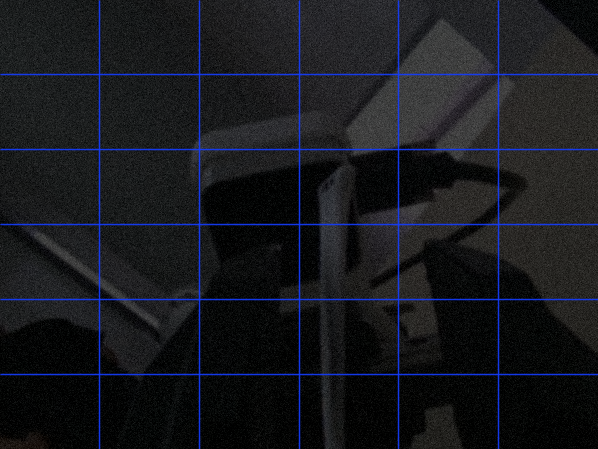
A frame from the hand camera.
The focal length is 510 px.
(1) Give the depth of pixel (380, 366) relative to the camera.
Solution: ~5.3 inches
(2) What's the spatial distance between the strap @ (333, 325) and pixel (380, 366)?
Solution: ~1.1 inches
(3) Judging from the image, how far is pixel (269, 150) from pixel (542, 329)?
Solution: ~3.5 inches
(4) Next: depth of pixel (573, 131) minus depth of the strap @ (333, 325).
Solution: ~13.0 inches
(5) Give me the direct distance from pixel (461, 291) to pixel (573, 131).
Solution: ~17.0 inches
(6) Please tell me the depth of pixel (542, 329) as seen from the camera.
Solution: ~2.6 inches
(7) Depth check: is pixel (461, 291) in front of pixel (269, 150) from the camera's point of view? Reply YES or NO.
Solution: YES
